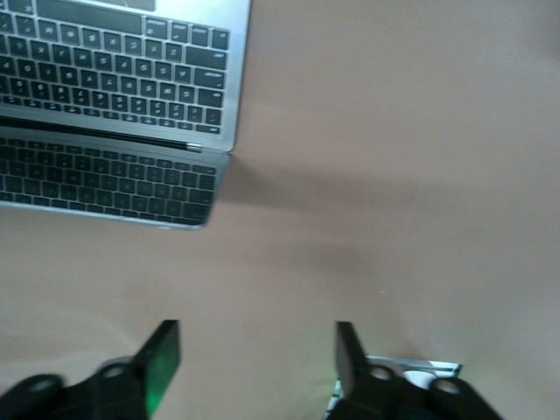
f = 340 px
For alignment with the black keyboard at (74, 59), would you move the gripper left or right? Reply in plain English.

In the photo, the black keyboard at (74, 59) is found to the left of the gripper.

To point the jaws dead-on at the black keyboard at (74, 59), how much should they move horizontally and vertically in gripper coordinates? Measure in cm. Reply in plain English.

In the end effector's frame, pointing the fingers straight at the black keyboard at (74, 59) calls for a shift of 18.7 cm to the left and 18.7 cm up.

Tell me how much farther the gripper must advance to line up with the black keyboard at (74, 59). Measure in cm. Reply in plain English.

Along where the gripper points, the separation between its tips and the black keyboard at (74, 59) is 18.3 cm.

